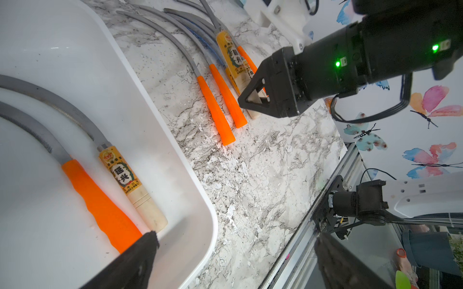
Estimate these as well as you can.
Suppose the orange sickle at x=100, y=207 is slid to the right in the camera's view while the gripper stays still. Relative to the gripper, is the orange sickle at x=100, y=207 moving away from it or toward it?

Toward it

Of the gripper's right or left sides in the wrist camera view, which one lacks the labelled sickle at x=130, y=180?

Right

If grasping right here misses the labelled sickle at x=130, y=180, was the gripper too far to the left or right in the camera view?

Right

